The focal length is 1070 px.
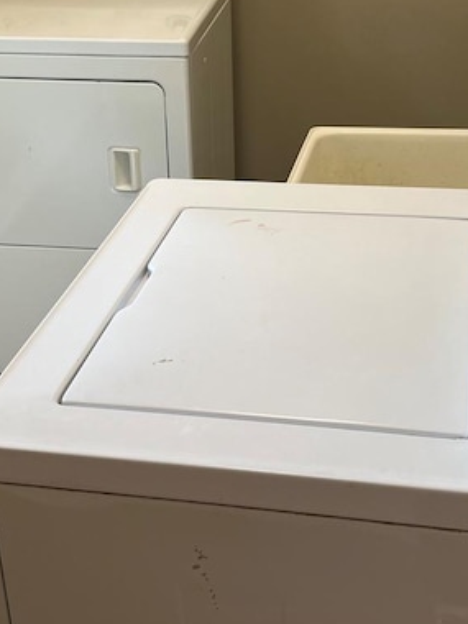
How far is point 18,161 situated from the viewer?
244 centimetres

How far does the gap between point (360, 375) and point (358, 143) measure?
1038 millimetres

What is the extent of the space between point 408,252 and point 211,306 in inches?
10.2

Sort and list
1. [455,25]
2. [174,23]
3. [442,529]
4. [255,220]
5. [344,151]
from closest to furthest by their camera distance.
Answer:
1. [442,529]
2. [255,220]
3. [344,151]
4. [174,23]
5. [455,25]

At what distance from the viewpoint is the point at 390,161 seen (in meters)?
2.02

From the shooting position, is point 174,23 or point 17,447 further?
point 174,23

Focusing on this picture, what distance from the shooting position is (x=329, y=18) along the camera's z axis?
2.98 meters

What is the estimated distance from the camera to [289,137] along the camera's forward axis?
3.18 meters

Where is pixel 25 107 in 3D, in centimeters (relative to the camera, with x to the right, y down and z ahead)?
(-47, -46, 238)

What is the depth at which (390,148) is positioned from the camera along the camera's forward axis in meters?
2.01

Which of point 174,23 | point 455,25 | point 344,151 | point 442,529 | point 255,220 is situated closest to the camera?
point 442,529

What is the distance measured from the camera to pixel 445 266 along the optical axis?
1234 millimetres

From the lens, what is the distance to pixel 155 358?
1.10m

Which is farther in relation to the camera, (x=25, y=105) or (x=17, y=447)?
(x=25, y=105)

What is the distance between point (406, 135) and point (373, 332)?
963 mm

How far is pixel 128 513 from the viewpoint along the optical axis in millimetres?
1011

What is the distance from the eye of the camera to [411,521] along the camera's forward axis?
0.94 m

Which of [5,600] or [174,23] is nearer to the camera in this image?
[5,600]

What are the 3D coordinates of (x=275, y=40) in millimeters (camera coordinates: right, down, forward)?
(119, -785, 3036)

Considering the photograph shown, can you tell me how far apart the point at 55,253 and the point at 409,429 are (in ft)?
5.48

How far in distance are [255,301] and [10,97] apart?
1379mm

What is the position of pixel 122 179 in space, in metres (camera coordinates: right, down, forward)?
(-0.25, -0.30, 2.42)

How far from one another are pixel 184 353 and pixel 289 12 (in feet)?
6.89
